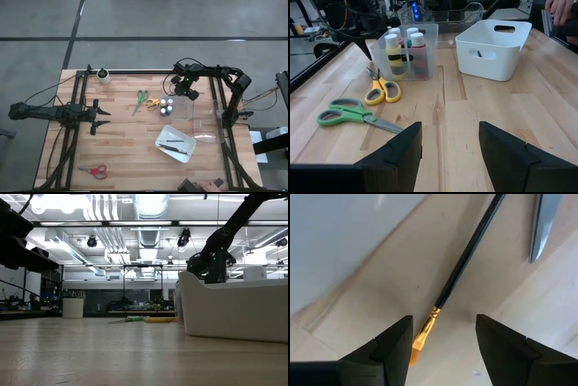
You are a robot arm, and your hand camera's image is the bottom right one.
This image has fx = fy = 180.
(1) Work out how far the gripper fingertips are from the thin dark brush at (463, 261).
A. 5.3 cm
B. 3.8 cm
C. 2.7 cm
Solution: B
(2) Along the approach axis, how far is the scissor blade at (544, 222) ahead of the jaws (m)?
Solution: 0.009 m
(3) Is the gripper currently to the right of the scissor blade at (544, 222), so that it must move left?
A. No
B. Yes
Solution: A
